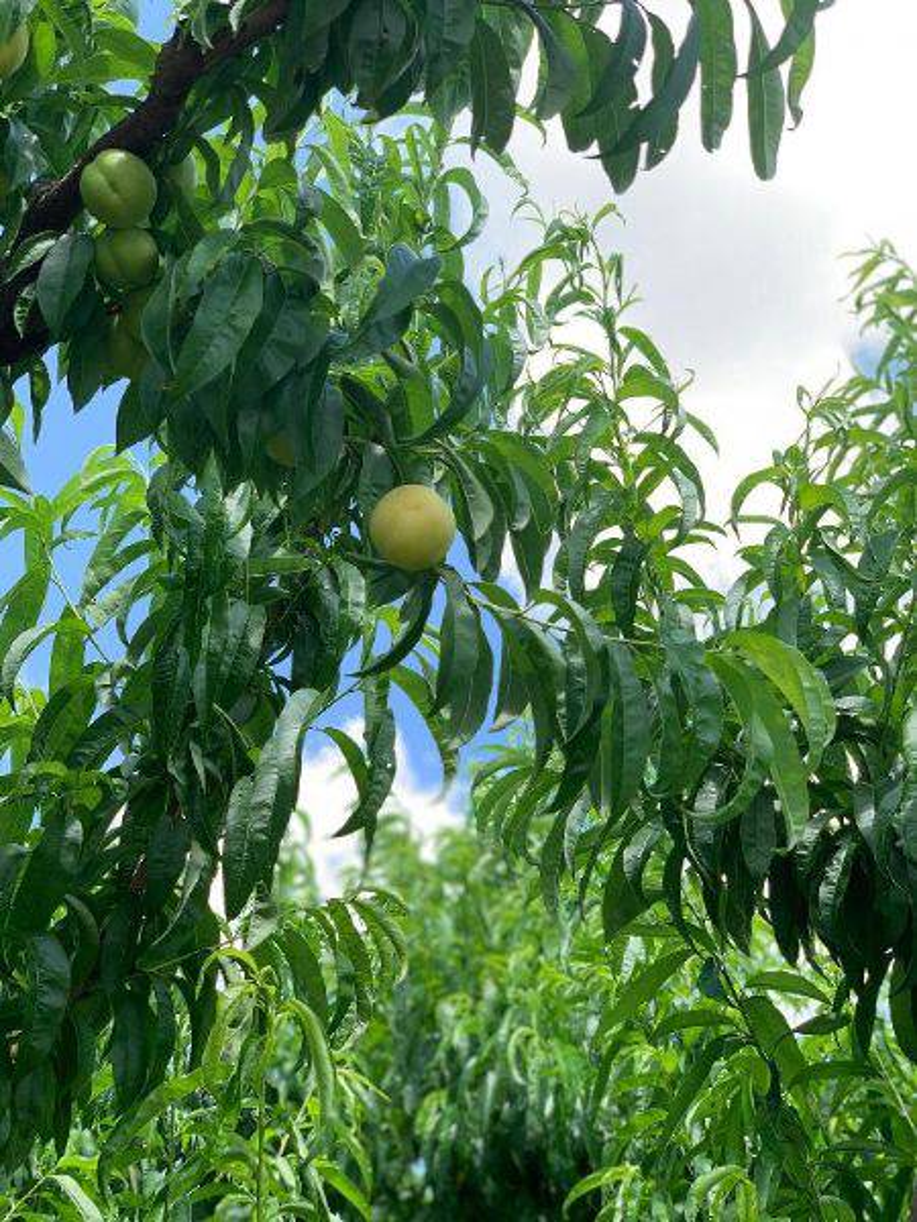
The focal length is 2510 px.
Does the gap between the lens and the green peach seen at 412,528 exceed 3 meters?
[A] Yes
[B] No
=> B
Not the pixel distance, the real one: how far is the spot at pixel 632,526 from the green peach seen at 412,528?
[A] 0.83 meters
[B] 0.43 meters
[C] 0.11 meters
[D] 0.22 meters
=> B
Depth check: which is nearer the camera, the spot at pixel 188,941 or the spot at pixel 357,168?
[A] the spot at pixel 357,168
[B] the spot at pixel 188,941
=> B
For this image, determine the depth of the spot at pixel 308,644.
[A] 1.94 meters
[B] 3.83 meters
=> A
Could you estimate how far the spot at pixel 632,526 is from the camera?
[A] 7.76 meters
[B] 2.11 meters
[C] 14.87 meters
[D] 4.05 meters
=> B
